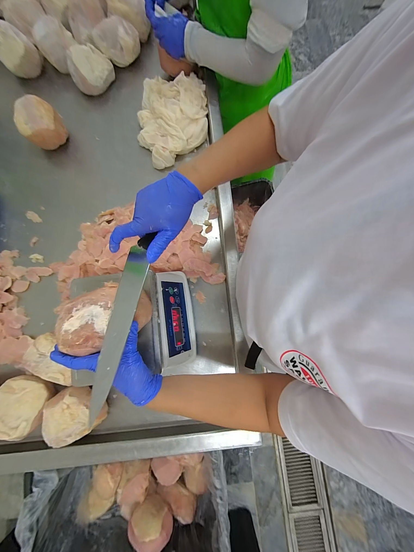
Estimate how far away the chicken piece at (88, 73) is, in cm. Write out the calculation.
Edge pixels: (89, 43), (89, 95)
True size: about 17.2 cm
Apparent size = 95 - 43 = 52 px
Focal length: about 200 px
Distance = focal length * true size / apparent size = 200 * 17.2 / 52 = 66.2 cm
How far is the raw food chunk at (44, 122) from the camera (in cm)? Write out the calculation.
Edge pixels: (14, 103), (66, 142)
True size: about 20.0 cm
Apparent size = sqrt((66 - 14)^2 + (142 - 103)^2) = 65 px
Distance = focal length * true size / apparent size = 200 * 20.0 / 65 = 61.5 cm
